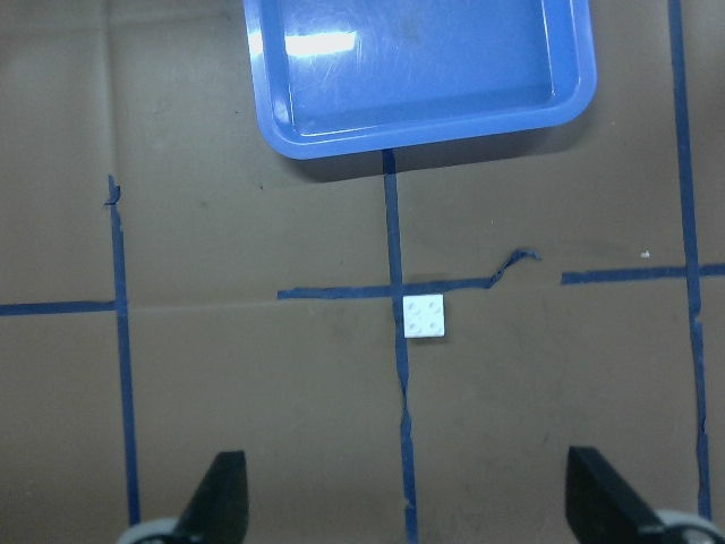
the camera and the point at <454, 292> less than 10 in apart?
no
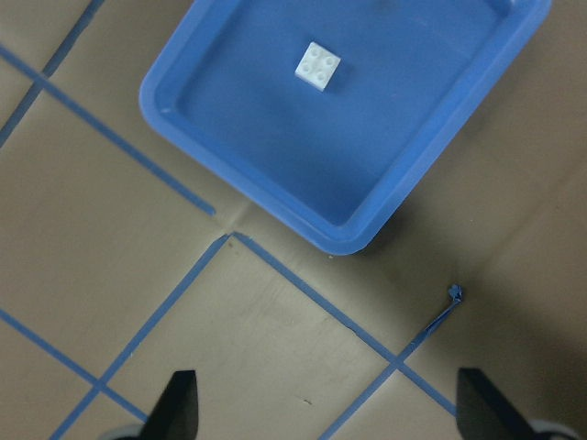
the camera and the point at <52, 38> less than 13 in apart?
no
